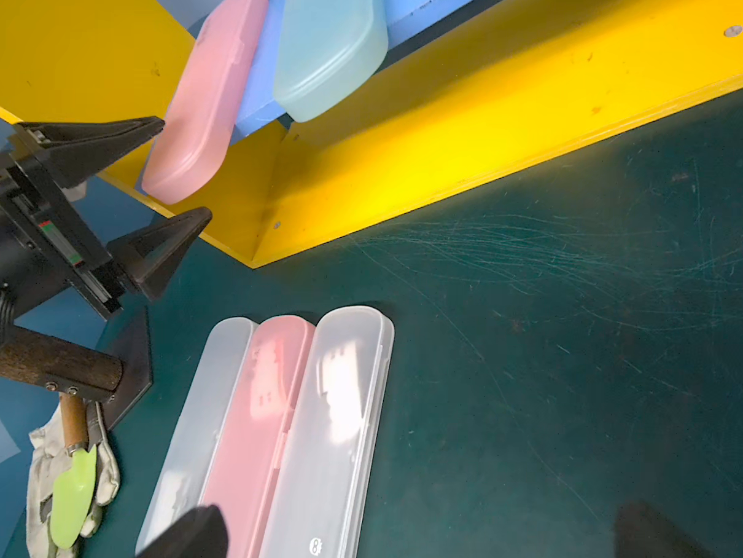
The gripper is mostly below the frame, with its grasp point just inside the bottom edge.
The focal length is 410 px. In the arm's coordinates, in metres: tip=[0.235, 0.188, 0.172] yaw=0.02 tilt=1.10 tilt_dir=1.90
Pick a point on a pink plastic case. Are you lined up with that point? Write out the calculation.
Pink plastic case: at (190, 149)
Spot straight below the gripper: (577, 554)
Offset right in the picture ≈ -0.180 m
Offset up in the picture ≈ 0.229 m
Picture right, in the arm's axes = (cos(yaw), sin(yaw)) = (cos(0.02), sin(0.02)) = (1.000, 0.020)
Picture up, in the arm's axes = (-sin(yaw), cos(yaw)) = (-0.020, 1.000)
Move = offset right × picture right + offset up × picture up = -0.180 × (1.000, 0.020) + 0.229 × (-0.020, 1.000) = (-0.185, 0.225) m
Target = tip + move = (0.235, 0.188) + (-0.185, 0.225) = (0.050, 0.413) m
Distance to move = √((-0.185)² + 0.225²) = 0.291 m
Lined up (within 0.02 m)? 0.291 ≥ 0.02, so no
